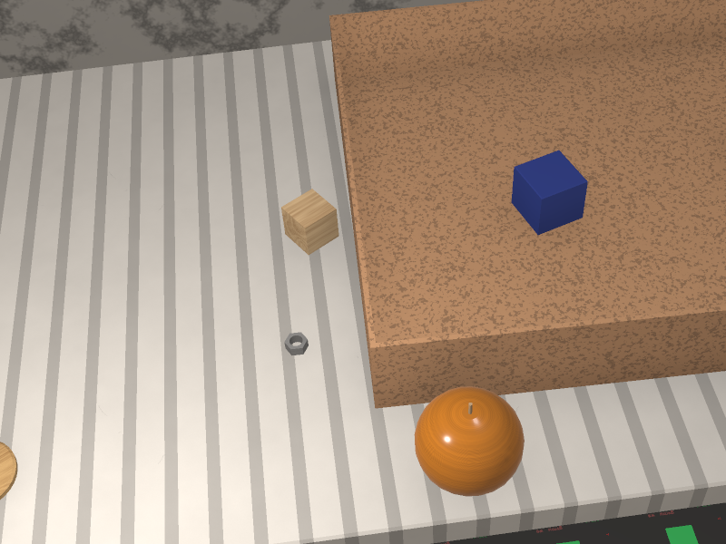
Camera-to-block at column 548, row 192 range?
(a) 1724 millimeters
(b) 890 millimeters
(b)
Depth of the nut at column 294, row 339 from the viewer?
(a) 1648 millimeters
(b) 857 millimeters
(b)
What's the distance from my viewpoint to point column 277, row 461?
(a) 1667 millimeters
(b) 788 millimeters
(b)
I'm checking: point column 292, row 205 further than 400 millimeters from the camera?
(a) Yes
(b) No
(a)
